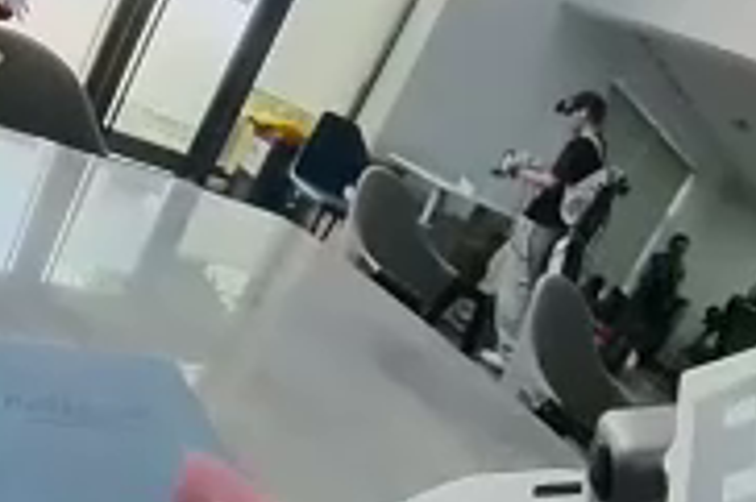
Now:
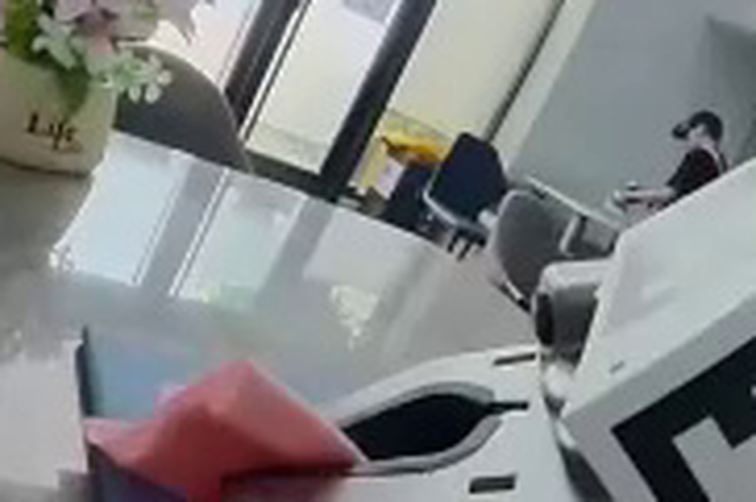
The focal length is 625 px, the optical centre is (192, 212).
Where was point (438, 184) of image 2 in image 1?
[303, 162]
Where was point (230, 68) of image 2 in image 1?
[96, 48]
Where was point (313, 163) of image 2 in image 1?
[181, 144]
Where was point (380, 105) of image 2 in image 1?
[246, 85]
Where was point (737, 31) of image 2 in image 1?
[591, 14]
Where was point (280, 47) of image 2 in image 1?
[146, 27]
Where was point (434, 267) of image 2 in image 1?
[298, 245]
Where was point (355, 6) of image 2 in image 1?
out of view
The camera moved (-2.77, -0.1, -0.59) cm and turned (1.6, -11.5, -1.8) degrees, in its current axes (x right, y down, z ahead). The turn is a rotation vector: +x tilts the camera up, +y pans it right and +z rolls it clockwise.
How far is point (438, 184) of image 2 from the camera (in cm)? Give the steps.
Same point in image 1: (303, 162)
Lens distortion: too large to triangulate
Estimated depth ≈ 305.4 cm
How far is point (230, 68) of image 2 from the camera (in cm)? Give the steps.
Same point in image 1: (96, 48)
Lens distortion: small
Without the rotation = (96, 48) rotated by (-1.6, 11.5, 1.8) degrees = (227, 67)
Parallax in x = 227 - 230 = -3 px, too small to triangulate
Estimated depth ≈ 337.5 cm
